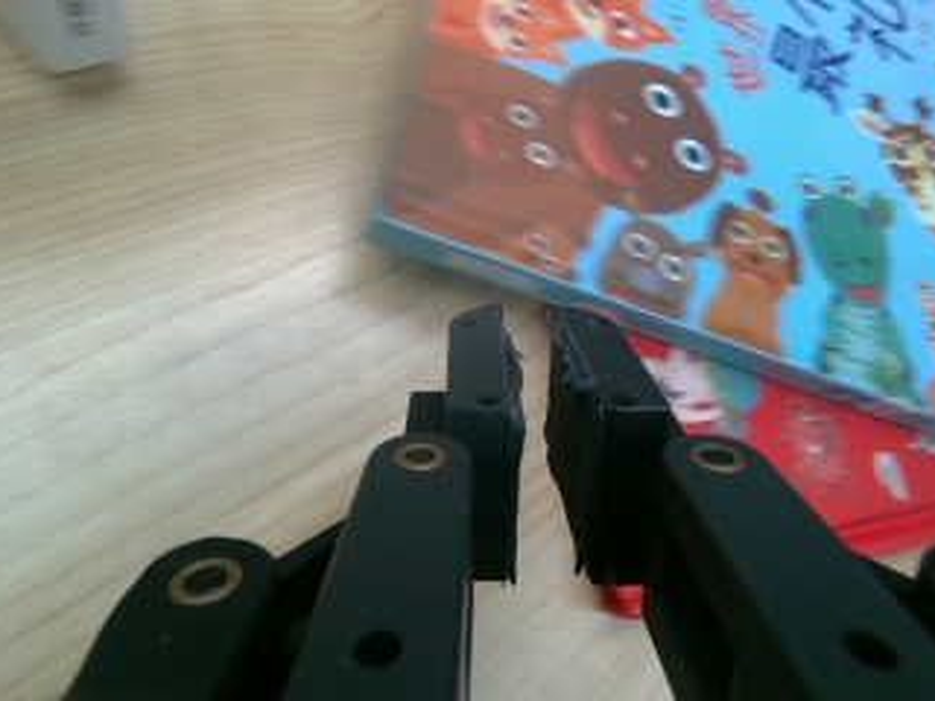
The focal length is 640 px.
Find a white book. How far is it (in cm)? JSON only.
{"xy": [71, 30], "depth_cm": 11.3}
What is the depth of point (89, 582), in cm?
10.5
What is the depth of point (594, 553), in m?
0.083
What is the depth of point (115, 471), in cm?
11.1
